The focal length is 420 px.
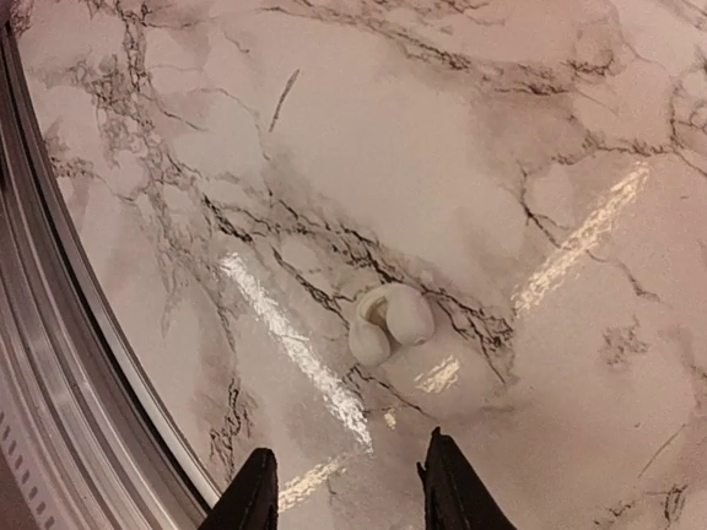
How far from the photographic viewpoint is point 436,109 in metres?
0.14

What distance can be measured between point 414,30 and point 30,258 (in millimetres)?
240

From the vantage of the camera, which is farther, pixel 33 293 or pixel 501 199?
pixel 33 293

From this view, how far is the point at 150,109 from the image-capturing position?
0.593 feet

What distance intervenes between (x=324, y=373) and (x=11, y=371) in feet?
0.69

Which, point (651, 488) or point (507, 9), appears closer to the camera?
point (651, 488)

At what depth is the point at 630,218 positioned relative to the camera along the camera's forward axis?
0.12 m

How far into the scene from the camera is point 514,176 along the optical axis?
0.13m

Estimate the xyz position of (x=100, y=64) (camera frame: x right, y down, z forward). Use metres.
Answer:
(-0.152, -0.120, 0.203)

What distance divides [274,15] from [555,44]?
0.12 m

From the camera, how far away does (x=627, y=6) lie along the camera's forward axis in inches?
4.68

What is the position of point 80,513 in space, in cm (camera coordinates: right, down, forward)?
(-14.6, 13.7, 16.9)

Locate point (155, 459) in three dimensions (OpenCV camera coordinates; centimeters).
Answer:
(-8.6, 8.6, 15.9)

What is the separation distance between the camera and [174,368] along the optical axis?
15.9 centimetres

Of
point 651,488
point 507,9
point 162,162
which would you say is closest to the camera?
point 651,488

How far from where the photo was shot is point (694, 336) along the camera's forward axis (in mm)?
104

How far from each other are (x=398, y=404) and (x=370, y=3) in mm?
153

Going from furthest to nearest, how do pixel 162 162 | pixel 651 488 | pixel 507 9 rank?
pixel 162 162 → pixel 507 9 → pixel 651 488

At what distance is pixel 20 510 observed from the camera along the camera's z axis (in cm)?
18.9

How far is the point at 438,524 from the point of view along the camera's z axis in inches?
3.23

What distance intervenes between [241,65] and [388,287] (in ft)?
0.38

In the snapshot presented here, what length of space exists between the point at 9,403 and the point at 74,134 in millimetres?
173

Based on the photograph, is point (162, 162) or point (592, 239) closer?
point (592, 239)
